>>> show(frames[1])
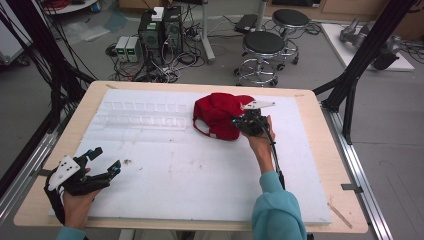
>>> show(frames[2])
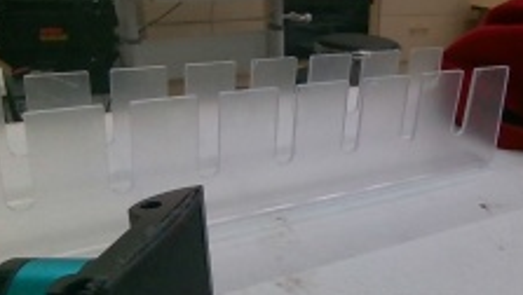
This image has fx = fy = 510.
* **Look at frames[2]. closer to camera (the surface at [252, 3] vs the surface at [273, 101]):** The surface at [273, 101]
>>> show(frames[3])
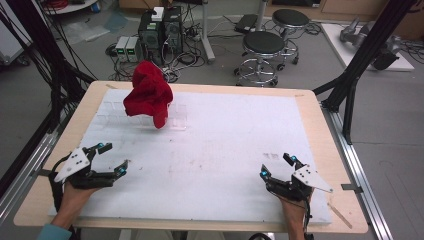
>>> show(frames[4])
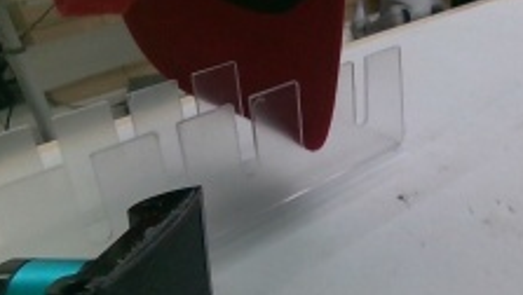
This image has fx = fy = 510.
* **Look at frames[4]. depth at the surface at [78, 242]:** 23.4 cm
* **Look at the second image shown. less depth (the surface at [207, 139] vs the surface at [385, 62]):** The surface at [207, 139]
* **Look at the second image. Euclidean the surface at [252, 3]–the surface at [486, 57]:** 207.2 cm
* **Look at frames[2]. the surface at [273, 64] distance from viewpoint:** 31.6 cm
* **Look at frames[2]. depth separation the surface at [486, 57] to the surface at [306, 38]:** 184.6 cm
